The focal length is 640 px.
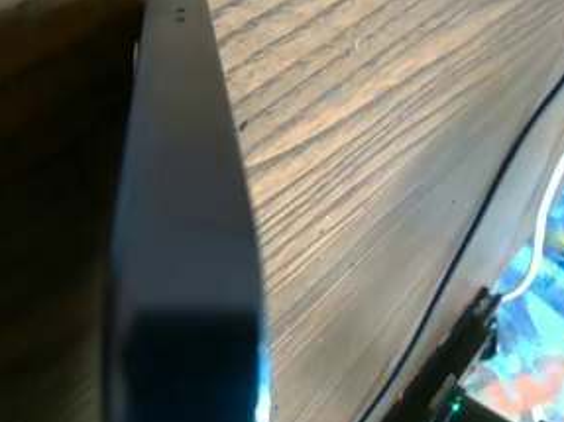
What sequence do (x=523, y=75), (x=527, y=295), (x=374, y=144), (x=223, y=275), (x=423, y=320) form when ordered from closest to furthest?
(x=223, y=275) < (x=374, y=144) < (x=523, y=75) < (x=423, y=320) < (x=527, y=295)

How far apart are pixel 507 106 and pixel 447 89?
0.111 meters

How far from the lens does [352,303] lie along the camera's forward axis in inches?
10.26

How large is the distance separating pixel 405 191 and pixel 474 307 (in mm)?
408

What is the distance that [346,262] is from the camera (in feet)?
0.746

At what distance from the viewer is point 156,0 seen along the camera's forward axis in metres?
0.086

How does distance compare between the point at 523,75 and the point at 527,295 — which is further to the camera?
the point at 527,295

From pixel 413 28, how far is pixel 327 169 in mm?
44

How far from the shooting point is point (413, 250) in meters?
0.307

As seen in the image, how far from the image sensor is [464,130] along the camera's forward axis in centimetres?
27.7

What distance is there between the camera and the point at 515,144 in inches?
15.53

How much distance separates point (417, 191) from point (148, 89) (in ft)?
0.668

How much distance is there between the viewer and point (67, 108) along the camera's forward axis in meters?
0.083

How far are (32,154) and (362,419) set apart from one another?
37.7cm

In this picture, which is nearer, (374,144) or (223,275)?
(223,275)

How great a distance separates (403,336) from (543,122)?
0.163 metres

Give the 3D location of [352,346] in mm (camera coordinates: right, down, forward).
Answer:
(31, 62, 298)

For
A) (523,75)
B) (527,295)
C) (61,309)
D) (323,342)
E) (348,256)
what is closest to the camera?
(61,309)

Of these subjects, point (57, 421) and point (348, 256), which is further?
point (348, 256)

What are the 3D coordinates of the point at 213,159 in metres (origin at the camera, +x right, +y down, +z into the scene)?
(-0.007, -0.005, 0.062)

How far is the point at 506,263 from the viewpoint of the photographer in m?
0.684

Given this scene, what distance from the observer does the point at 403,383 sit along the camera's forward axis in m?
0.497

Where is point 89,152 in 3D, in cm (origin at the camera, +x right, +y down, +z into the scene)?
(-2.8, -0.9, 9.0)
